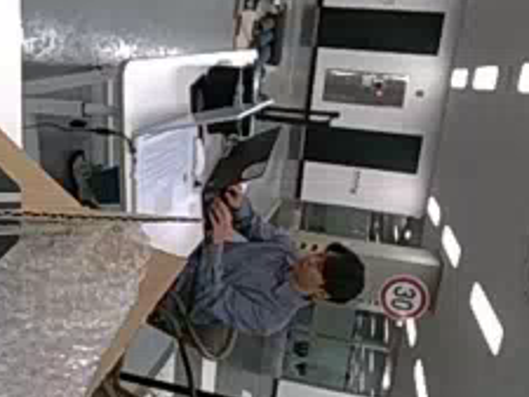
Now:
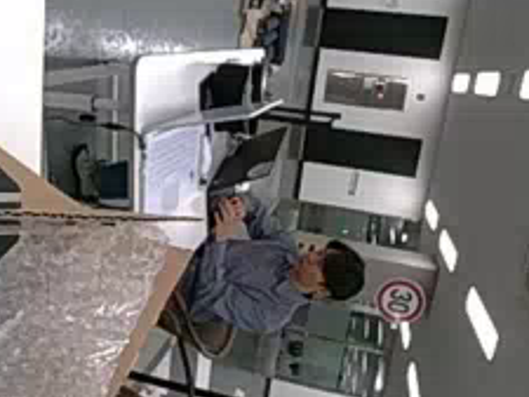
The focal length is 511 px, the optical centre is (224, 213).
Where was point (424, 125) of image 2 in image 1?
[424, 122]
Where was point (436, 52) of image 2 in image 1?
[434, 49]
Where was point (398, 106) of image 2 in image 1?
[397, 104]
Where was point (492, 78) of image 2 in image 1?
[490, 73]
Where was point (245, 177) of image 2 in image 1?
[240, 178]
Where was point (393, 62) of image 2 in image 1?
[392, 59]
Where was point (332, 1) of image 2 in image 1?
[328, 0]
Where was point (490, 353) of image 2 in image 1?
[495, 348]
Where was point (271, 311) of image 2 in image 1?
[270, 313]
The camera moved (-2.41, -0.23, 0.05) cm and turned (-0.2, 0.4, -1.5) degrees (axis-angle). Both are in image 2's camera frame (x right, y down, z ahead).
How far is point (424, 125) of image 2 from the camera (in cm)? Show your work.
In image 1: (424, 122)
Lens distortion: small
Corrected for the turn = (424, 122) rotated by (0.2, -0.4, 1.5) degrees = (422, 126)
Parallax in x = 422 - 424 = -2 px, too small to triangulate
Depth ~ 916.9 cm
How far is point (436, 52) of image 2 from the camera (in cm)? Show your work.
In image 1: (434, 49)
Lens distortion: small
Corrected for the turn = (434, 49) rotated by (0.2, -0.4, 1.5) degrees = (434, 53)
Parallax in x = 434 - 436 = -2 px, too small to triangulate
Depth ~ 881.9 cm
